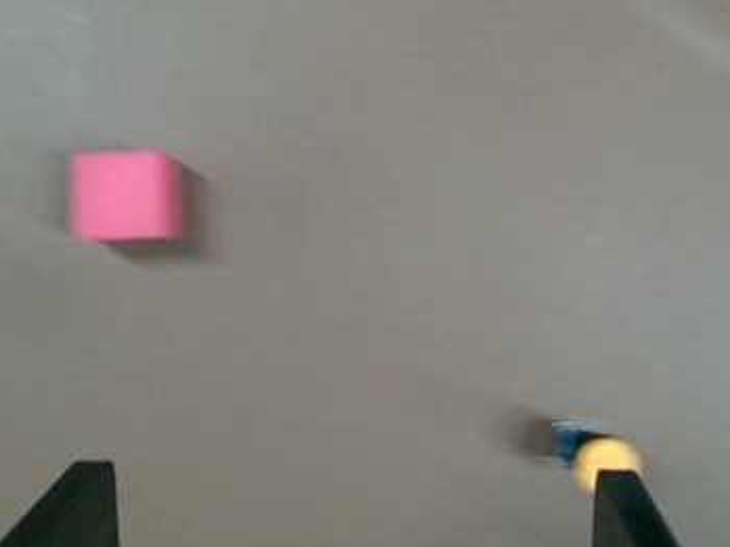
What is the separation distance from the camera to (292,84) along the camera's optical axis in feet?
2.007

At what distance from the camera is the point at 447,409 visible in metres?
0.625

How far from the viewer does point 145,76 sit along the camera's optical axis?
609mm

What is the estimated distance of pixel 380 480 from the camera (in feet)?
2.055

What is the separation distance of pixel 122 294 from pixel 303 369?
145mm

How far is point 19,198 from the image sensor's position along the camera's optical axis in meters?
0.611

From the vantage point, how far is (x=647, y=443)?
63.0 cm

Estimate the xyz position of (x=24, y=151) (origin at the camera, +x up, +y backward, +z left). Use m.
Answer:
(0.091, -0.609, 0.252)

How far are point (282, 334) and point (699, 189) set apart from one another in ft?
1.125

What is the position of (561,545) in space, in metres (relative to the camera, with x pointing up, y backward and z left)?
(-0.207, -0.631, -0.150)

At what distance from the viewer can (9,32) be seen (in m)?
0.605

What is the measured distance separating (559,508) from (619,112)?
310 millimetres

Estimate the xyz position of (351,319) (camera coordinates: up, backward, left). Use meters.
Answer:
(-0.034, -0.621, 0.010)

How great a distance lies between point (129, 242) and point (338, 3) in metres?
0.240

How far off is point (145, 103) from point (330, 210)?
0.160 meters

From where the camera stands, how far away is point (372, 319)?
2.038 feet

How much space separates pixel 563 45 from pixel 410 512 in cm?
37.7

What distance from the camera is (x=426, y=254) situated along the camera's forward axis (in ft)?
2.034
